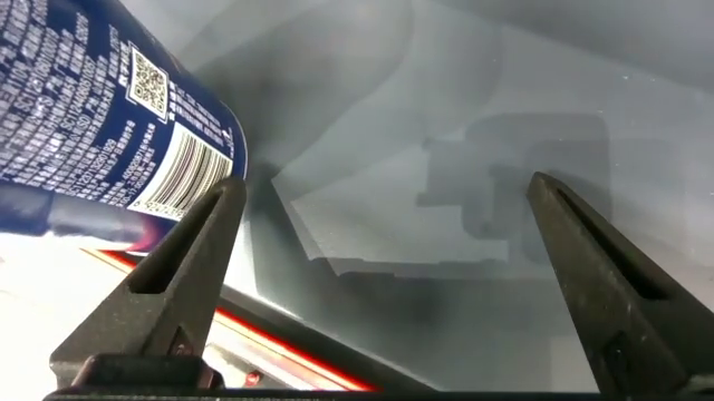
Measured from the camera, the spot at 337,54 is 15.7 centimeters away.
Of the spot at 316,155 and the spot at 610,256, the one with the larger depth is the spot at 316,155.
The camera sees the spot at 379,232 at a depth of 14.0 centimeters.
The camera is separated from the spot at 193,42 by 16.6 centimeters.
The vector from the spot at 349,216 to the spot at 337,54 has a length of 7.0 centimeters.
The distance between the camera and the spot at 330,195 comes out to 14.4 centimeters.
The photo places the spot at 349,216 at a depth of 14.2 centimeters.
